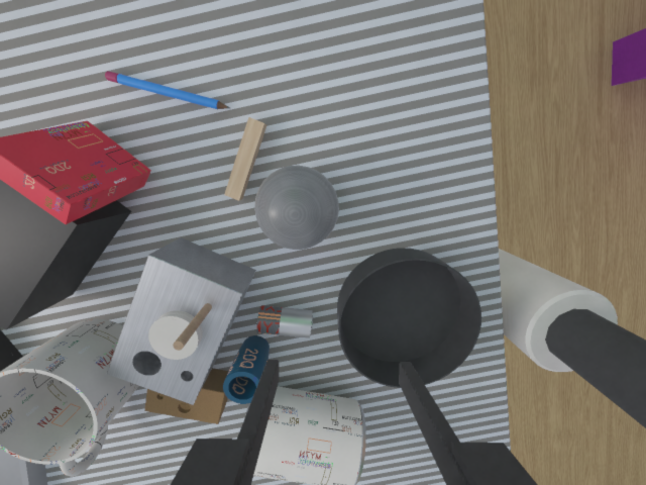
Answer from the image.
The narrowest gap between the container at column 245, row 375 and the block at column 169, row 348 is 16 millimetres.
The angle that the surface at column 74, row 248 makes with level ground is 90°.
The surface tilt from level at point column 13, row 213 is 0°.
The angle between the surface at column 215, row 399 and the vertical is 90°.
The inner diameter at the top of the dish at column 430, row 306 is 124 millimetres.
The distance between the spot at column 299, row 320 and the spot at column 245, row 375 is 63 millimetres.
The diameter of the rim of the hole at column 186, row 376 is 11 millimetres.
